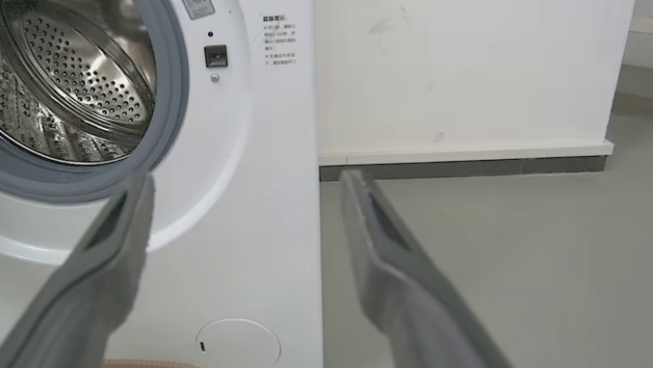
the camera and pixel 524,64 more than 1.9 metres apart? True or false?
False.
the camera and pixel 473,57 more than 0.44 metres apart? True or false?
True.
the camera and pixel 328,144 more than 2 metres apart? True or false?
False.
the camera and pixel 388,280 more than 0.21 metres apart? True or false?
False.
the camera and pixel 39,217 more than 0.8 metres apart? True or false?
False.
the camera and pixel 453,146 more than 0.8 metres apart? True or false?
True.
